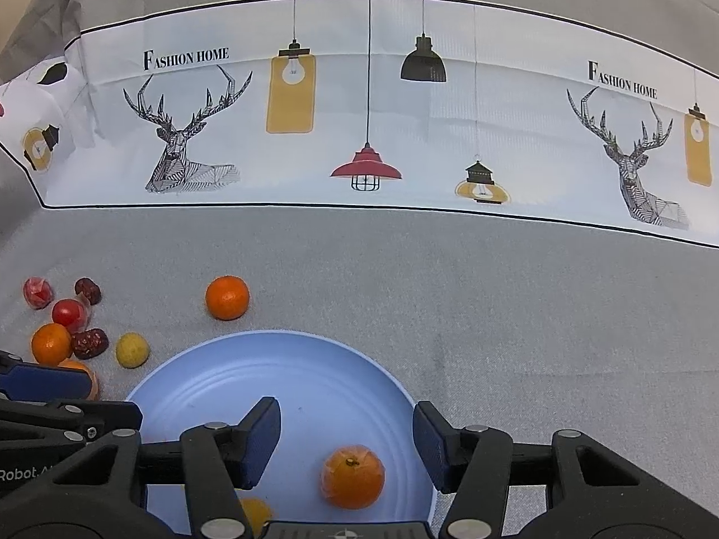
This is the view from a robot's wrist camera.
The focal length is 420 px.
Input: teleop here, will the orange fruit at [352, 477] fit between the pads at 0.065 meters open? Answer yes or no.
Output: Yes.
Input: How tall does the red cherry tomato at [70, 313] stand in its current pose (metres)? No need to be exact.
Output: 0.03 meters.
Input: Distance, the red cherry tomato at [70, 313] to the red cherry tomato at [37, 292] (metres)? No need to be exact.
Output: 0.06 meters.
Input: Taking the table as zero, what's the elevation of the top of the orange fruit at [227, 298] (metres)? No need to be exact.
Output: 0.02 meters.
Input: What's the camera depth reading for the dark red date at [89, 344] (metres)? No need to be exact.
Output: 0.29 meters.
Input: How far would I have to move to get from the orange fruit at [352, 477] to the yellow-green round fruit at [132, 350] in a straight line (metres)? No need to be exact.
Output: 0.19 meters.
